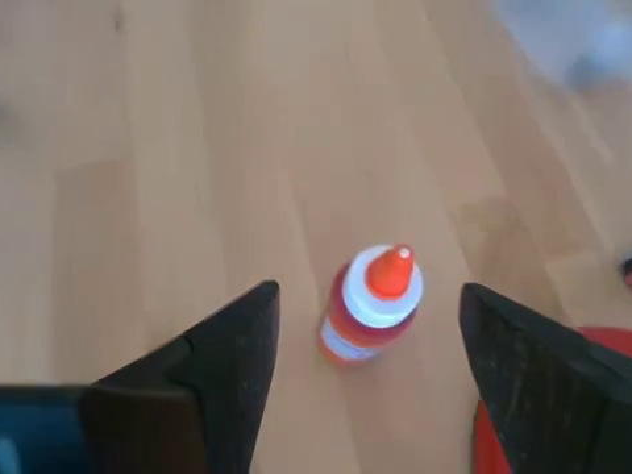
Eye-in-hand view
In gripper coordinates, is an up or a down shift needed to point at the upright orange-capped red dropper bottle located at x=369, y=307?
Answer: Down.
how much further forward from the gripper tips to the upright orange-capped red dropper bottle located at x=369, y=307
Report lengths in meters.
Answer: Approximately 0.036 m.
